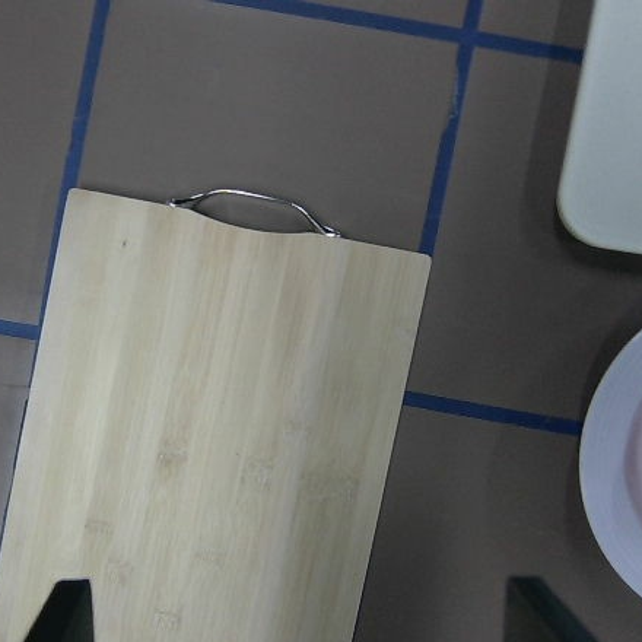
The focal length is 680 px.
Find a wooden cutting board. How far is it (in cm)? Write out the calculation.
Pixel: (222, 365)
Edge pixels: (24, 431), (380, 500)
Apparent span = sqrt((380 - 24)^2 + (500 - 431)^2) = 363 px
Actual span ≈ 24.1 cm
Distance = focal length * actual span / apparent span = 680 * 24.1 / 363 = 45.1 cm
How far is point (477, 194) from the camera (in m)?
0.444
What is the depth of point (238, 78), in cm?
44.6
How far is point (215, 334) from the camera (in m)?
0.445
